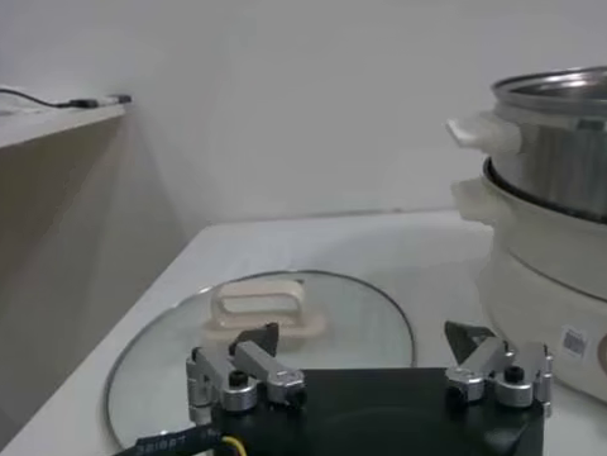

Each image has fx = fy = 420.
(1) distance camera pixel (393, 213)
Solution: 669 millimetres
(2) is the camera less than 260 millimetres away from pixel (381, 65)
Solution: no
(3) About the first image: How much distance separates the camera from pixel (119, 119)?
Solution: 680 millimetres
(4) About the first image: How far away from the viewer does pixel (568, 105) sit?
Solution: 239 millimetres
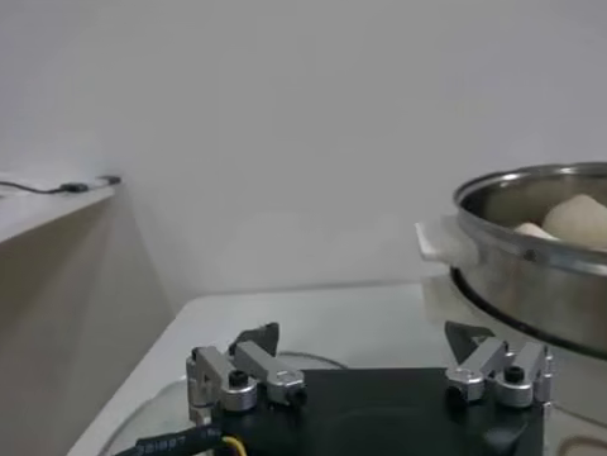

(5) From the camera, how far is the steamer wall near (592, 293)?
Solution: 238 millimetres
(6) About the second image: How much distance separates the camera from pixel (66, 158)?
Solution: 696 millimetres
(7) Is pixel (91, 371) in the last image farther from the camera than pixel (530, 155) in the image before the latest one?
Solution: yes
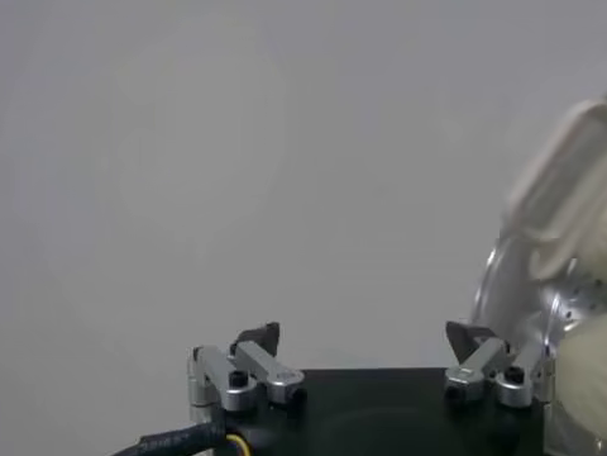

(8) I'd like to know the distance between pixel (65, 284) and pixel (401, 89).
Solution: 524 millimetres
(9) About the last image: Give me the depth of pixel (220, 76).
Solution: 530 millimetres
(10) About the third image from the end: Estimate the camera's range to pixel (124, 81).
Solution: 656 millimetres
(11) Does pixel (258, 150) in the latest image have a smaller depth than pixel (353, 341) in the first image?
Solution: no
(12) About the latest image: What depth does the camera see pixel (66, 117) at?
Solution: 558 millimetres
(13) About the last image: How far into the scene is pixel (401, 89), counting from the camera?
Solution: 505 millimetres
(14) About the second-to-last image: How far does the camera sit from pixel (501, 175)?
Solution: 440 millimetres
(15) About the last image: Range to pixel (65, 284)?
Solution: 604 millimetres
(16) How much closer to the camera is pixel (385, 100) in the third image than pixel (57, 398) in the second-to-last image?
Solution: 340 millimetres
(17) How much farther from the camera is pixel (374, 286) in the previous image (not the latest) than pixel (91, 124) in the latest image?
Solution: 131 millimetres
